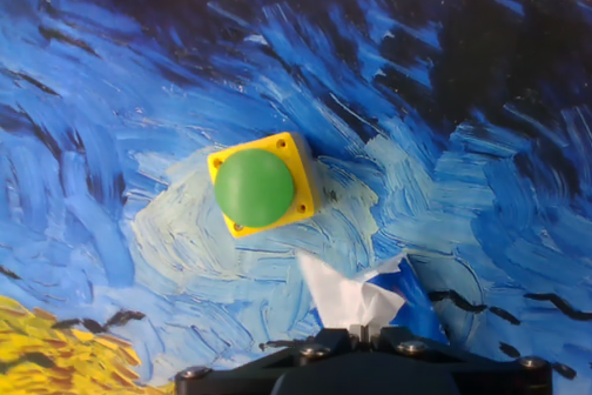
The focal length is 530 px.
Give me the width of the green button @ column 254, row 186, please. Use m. 0.058
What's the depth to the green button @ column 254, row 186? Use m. 0.389
